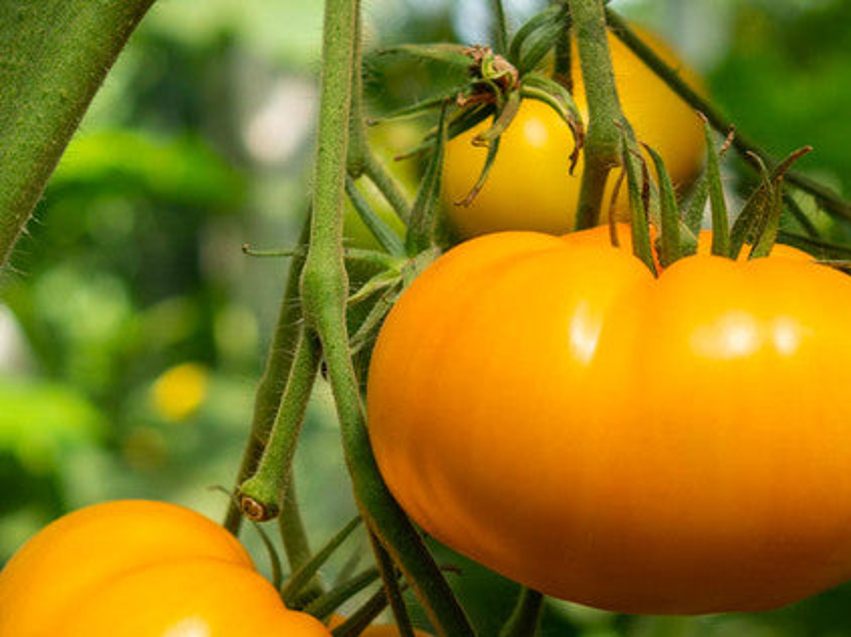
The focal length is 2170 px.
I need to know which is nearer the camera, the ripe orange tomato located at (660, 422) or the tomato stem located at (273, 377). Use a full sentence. Out of the ripe orange tomato located at (660, 422) and the tomato stem located at (273, 377), closest to the camera is the ripe orange tomato.
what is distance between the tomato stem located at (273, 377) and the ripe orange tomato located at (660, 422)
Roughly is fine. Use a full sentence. From the tomato stem located at (273, 377) to the ripe orange tomato located at (660, 422) it is 11 centimeters.
